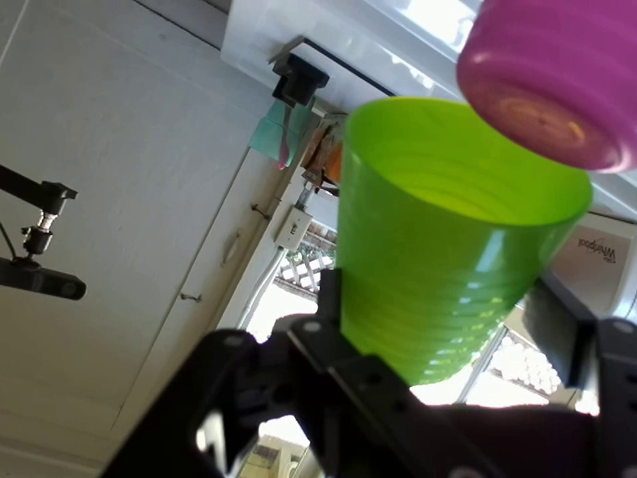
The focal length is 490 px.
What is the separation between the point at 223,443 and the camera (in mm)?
98

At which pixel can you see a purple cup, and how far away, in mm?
(585,85), 106 mm

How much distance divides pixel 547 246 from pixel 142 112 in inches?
51.42

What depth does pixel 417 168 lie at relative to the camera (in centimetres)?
17.6

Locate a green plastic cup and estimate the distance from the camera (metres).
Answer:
(447, 251), 0.124 metres

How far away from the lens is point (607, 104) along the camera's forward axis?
0.346 feet

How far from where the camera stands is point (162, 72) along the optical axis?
127.1cm

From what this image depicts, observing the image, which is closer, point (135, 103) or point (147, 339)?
point (135, 103)

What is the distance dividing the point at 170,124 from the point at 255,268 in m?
0.44

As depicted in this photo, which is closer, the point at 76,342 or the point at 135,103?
the point at 135,103

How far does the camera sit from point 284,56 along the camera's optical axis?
2.172 feet

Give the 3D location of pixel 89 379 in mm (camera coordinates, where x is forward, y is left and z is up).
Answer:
(1423, 651, -400)

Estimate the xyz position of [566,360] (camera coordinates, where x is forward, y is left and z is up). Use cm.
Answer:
(13.1, -6.8, -3.3)

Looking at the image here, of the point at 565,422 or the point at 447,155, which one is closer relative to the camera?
the point at 565,422

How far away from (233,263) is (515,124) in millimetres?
1322

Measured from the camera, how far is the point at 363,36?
0.43 m

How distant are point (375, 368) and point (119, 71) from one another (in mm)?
1339

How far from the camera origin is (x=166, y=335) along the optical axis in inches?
56.31

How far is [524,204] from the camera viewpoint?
0.542 feet
